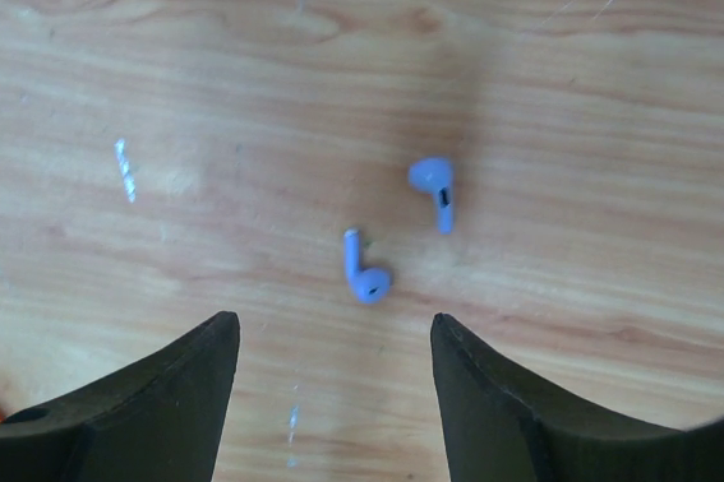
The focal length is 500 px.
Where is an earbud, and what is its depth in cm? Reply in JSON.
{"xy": [368, 283], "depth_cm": 21.3}
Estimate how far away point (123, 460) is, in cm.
7.5
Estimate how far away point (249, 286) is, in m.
0.228
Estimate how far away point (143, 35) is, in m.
0.189
